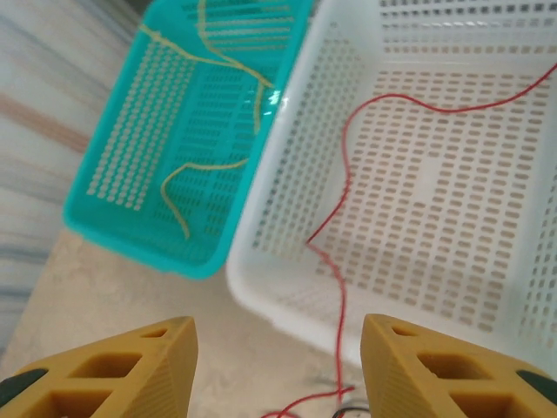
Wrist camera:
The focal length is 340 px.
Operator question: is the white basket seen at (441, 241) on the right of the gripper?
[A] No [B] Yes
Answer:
[B]
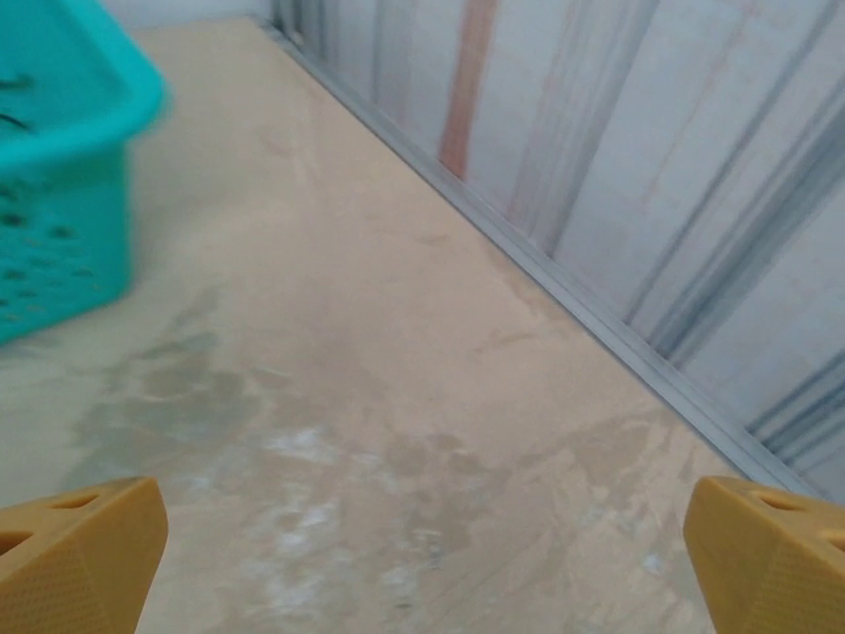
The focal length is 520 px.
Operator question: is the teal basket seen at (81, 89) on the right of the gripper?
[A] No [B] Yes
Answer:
[A]
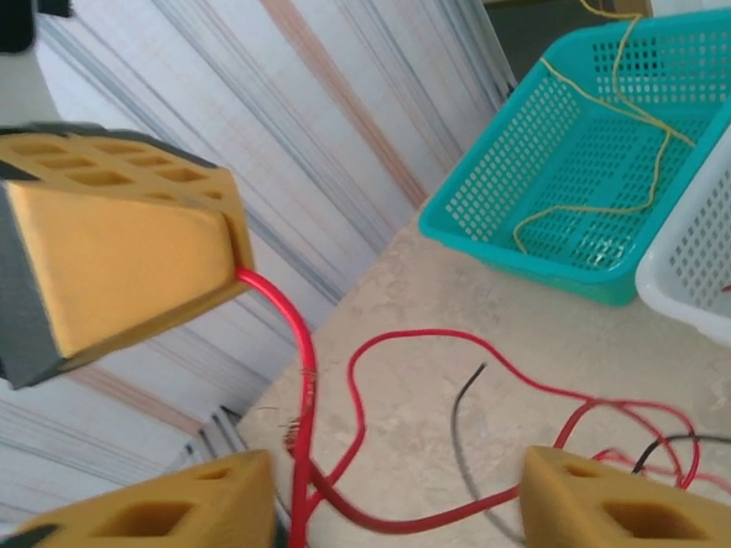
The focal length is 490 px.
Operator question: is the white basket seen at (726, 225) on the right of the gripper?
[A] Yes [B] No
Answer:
[A]
